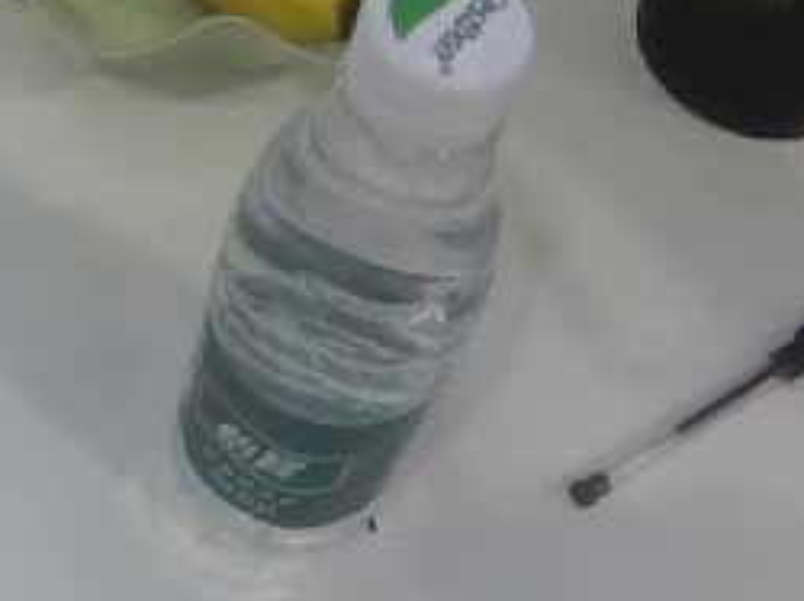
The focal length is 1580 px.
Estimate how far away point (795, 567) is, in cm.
45.1
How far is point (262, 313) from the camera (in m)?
0.340
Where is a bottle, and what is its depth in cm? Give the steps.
Pixel: (352, 281)
Opposite edges: (234, 220), (482, 298)
Span in pixels = sqrt((482 - 234)**2 + (298 - 220)**2) = 260 px
Actual span ~ 5.5 cm
Distance from the camera = focal length * actual span / span in pixels = 1580 * 5.5 / 260 = 33.4 cm
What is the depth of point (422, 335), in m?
0.334
